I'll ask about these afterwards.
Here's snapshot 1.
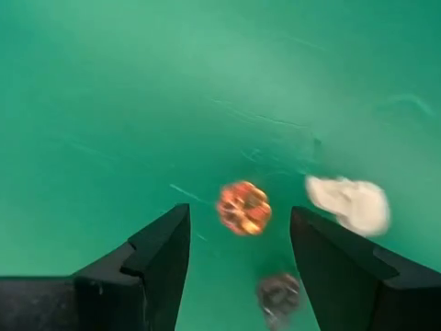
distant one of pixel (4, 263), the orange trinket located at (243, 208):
pixel (4, 263)
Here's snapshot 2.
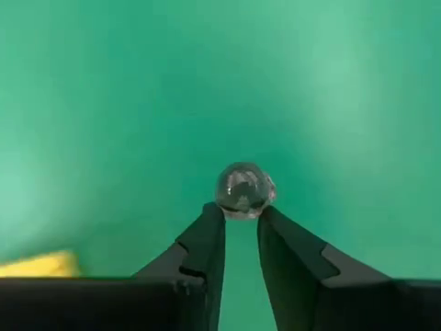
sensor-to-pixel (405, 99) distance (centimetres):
13
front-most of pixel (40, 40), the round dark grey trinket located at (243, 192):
round dark grey trinket located at (243, 192)
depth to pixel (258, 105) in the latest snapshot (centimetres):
15
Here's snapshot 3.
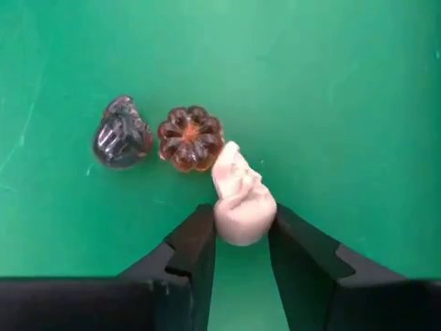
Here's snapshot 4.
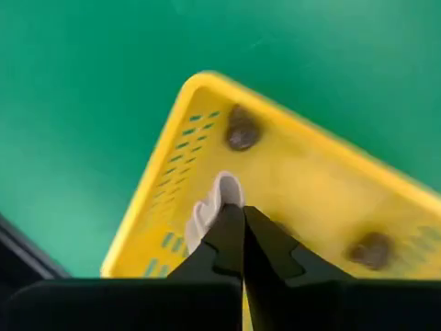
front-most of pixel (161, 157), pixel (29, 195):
pixel (161, 157)
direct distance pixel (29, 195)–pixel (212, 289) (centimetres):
23
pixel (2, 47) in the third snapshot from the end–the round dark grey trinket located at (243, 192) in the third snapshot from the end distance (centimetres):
17
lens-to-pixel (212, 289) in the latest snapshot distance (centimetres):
3
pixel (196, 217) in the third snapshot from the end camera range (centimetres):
15
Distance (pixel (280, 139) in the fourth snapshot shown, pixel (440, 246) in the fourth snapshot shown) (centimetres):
10
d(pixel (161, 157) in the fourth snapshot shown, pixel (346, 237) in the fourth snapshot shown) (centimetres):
12
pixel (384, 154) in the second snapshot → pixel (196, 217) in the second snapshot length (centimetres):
9
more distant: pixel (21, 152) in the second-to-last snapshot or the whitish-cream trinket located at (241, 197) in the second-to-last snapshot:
pixel (21, 152) in the second-to-last snapshot
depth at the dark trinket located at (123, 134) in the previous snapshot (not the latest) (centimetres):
10
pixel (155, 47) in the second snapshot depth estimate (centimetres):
16
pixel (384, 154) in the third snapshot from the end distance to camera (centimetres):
13
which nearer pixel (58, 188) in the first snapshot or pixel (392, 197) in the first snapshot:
pixel (392, 197) in the first snapshot
